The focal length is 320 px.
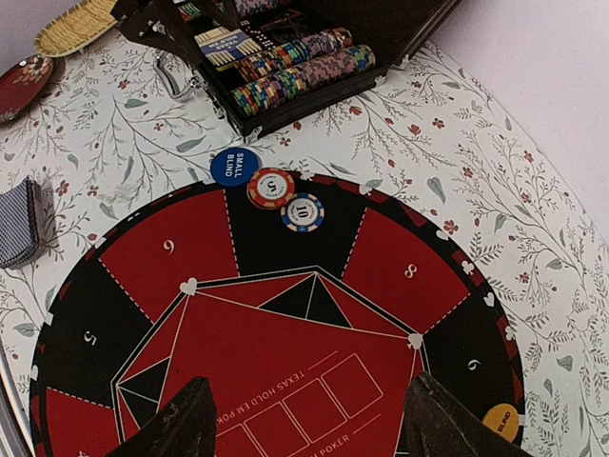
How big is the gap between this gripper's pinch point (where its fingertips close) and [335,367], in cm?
17.1

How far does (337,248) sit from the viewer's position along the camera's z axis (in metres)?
0.293

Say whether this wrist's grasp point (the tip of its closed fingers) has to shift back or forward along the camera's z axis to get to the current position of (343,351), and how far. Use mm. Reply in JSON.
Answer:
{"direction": "forward", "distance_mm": 163}

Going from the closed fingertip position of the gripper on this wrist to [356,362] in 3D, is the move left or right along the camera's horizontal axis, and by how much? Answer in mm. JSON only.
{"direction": "right", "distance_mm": 41}

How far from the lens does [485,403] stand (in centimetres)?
24.2

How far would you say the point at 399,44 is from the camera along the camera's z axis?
1.167ft

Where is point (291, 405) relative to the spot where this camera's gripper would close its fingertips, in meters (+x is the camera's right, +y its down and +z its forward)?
(-0.013, 0.092, 0.142)

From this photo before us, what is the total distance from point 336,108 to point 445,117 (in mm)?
146

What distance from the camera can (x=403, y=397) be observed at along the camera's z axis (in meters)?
0.243

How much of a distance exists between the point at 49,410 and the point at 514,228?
523mm

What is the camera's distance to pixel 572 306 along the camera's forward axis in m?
0.290

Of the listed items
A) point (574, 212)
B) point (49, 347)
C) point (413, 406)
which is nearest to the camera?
point (413, 406)

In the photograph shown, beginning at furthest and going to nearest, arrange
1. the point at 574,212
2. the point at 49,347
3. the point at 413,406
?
the point at 574,212, the point at 49,347, the point at 413,406

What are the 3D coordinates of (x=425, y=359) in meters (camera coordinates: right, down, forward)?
(0.106, 0.117, 0.257)

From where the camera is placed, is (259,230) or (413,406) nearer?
(413,406)

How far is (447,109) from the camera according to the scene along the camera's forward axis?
385 mm

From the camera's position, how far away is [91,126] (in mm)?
328

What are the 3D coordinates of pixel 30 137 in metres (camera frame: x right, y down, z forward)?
(-0.370, -0.120, 0.316)

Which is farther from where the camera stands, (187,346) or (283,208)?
(283,208)

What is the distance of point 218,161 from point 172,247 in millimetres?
97

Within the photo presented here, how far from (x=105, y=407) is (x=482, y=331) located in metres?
0.354

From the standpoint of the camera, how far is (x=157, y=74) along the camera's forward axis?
368mm

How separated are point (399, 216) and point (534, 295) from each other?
18.3 cm

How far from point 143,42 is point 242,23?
0.644ft

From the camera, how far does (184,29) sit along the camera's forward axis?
235mm

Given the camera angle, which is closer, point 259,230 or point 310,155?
point 259,230

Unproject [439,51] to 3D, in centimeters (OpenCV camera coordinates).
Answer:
(21.4, -28.0, 43.9)
